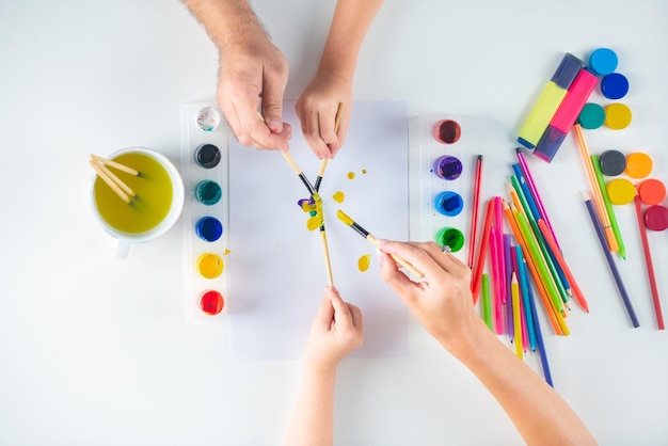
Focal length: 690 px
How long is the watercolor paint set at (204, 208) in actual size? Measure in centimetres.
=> 24.4
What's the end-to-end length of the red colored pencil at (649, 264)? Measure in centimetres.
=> 16.2
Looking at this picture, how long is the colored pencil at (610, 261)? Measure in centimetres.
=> 16.9
